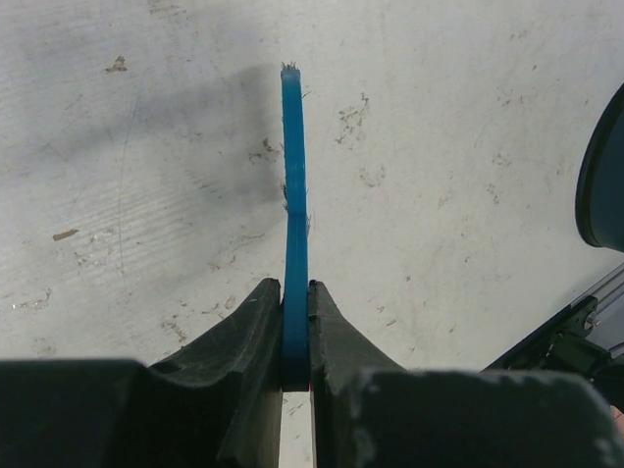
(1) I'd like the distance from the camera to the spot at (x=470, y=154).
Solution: roughly 37.5 cm
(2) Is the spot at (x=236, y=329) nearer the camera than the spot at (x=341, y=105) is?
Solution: yes
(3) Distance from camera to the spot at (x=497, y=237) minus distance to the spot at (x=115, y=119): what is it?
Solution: roughly 21.9 cm
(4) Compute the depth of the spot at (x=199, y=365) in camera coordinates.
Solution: roughly 7.3 cm
